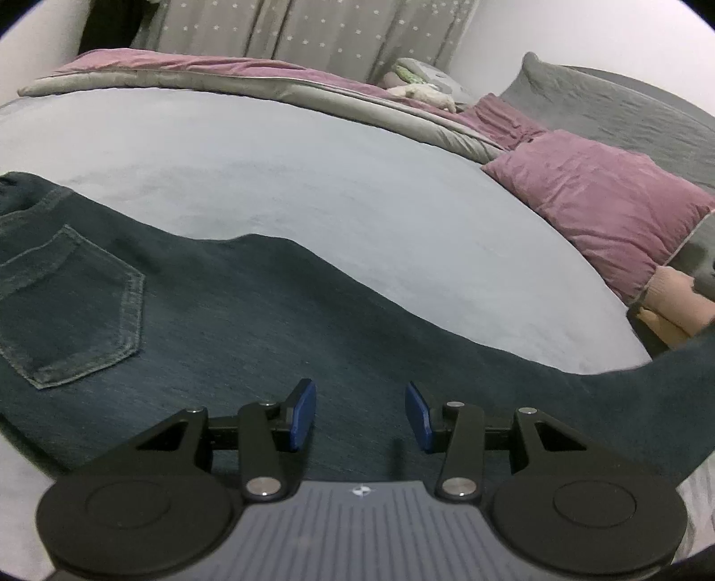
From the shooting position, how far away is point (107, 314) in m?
0.157

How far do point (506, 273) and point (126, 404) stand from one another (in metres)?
0.430

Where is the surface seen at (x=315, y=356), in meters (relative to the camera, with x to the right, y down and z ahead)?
(-0.027, 0.029, 0.199)

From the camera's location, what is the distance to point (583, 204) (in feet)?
2.109

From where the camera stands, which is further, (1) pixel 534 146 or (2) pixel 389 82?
(2) pixel 389 82

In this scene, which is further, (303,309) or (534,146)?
(534,146)

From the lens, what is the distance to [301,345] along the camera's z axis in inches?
7.92

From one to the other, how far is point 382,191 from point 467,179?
39.4cm

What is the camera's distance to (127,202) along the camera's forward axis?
0.848ft

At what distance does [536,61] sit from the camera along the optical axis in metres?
1.129

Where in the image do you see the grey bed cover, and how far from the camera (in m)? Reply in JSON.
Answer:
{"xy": [313, 179], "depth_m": 0.425}

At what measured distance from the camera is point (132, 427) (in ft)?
0.415

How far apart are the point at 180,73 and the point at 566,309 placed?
3.558ft

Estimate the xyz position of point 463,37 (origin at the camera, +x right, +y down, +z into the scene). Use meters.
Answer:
(0.780, -2.052, 1.815)

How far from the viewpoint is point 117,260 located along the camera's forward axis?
7.10 inches

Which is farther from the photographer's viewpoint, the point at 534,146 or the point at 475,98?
the point at 475,98

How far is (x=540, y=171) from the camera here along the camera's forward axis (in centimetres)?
77.4

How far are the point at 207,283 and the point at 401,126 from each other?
0.901 meters
